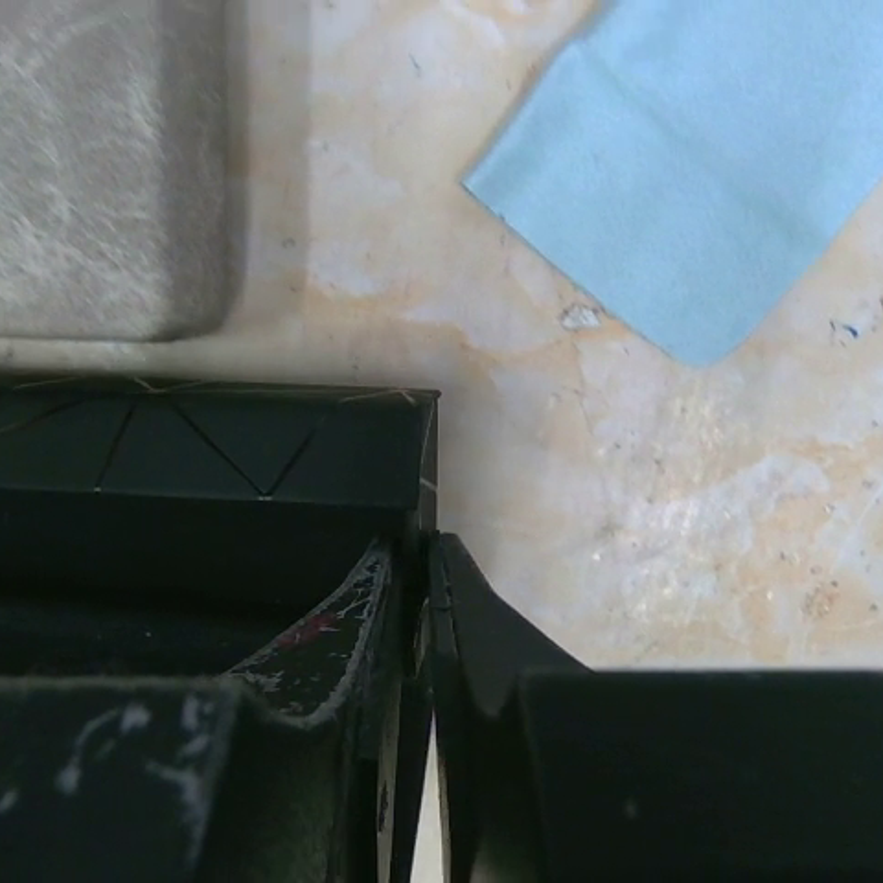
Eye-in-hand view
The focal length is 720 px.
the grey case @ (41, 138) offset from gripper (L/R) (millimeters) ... left: 68
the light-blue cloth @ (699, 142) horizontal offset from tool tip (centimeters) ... right: 5.9
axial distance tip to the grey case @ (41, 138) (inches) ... 1.8
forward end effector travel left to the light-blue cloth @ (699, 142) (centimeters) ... 6.6
